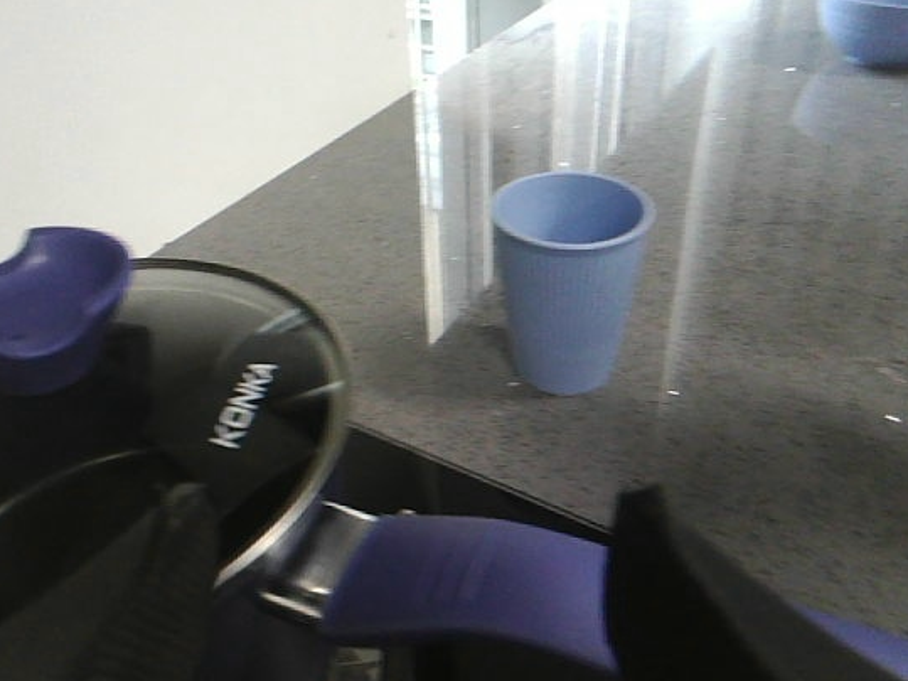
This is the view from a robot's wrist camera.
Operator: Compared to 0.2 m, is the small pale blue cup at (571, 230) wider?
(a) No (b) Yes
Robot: a
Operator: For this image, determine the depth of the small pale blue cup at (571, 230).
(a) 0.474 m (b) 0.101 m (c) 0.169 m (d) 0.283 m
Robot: a
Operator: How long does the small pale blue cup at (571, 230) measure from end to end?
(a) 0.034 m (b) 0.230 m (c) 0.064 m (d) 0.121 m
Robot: d
